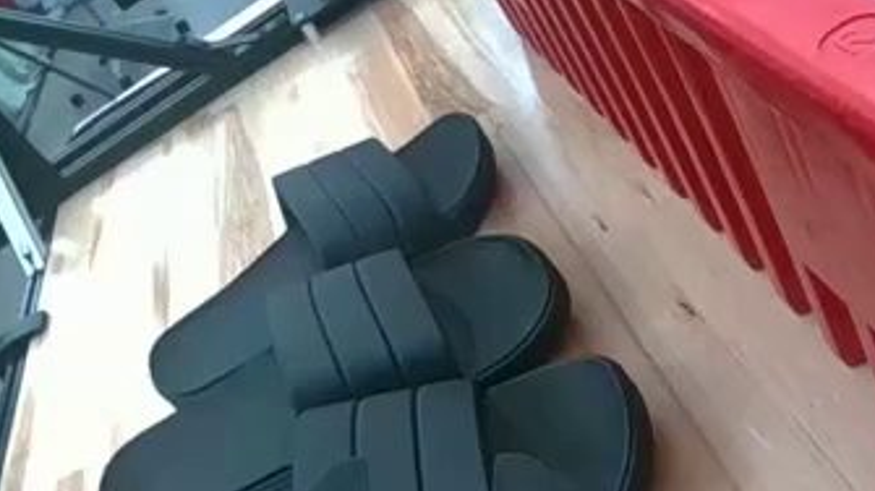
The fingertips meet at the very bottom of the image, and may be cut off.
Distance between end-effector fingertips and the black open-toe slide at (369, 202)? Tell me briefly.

Something like 13.9in.

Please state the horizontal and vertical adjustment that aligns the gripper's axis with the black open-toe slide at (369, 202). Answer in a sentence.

Go 0.1in left and 1.4in down.

